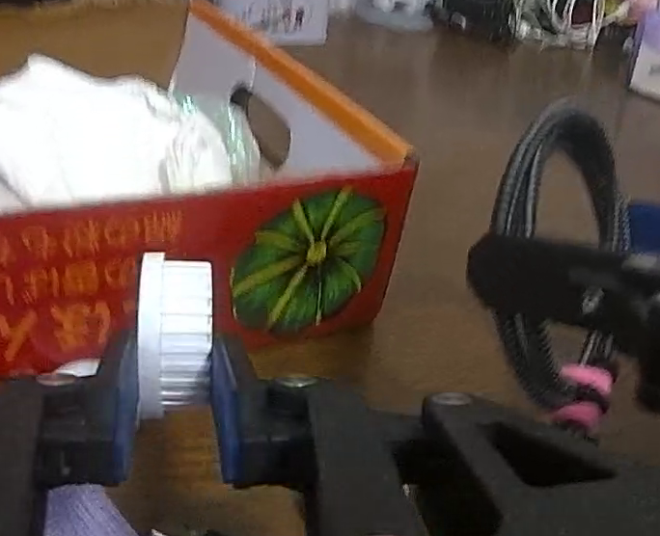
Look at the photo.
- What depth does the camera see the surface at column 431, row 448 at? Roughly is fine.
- The surface at column 431, row 448 sits about 10cm away.
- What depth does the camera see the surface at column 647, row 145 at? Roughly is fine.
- The surface at column 647, row 145 sits about 52cm away.
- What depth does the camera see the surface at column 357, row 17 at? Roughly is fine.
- The surface at column 357, row 17 sits about 72cm away.
